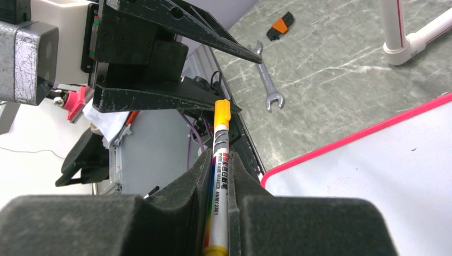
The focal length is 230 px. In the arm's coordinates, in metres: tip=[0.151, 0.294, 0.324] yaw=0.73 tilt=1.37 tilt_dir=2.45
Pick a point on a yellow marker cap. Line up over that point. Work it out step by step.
Yellow marker cap: at (222, 104)
Going straight down, the gripper lands at: (308, 191)
Error right in the picture ~ -0.014 m
Error up in the picture ~ 0.052 m
Picture right, in the arm's axes = (cos(yaw), sin(yaw)) = (cos(0.73), sin(0.73)) = (0.745, 0.667)
Picture up, in the arm's axes = (-sin(yaw), cos(yaw)) = (-0.667, 0.745)
Move = error right * picture right + error up * picture up = -0.014 * (0.745, 0.667) + 0.052 * (-0.667, 0.745) = (-0.045, 0.029) m
Goal = tip + move = (0.151, 0.294) + (-0.045, 0.029) = (0.106, 0.323) m
Length of the move = sqrt((-0.045)**2 + 0.029**2) = 0.054 m
Lined up before the move (within 0.02 m)? 0.054 >= 0.02, so no
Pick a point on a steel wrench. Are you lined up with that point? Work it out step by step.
Steel wrench: at (273, 95)
Going straight down, the gripper lands at: (308, 191)
Error right in the picture ~ -0.098 m
Error up in the picture ~ 0.243 m
Picture right, in the arm's axes = (cos(yaw), sin(yaw)) = (cos(0.73), sin(0.73)) = (0.745, 0.667)
Picture up, in the arm's axes = (-sin(yaw), cos(yaw)) = (-0.667, 0.745)
Move = error right * picture right + error up * picture up = -0.098 * (0.745, 0.667) + 0.243 * (-0.667, 0.745) = (-0.235, 0.116) m
Goal = tip + move = (0.151, 0.294) + (-0.235, 0.116) = (-0.084, 0.410) m
Length of the move = sqrt((-0.235)**2 + 0.116**2) = 0.262 m
Lined up (within 0.02 m)? 0.262 >= 0.02, so no
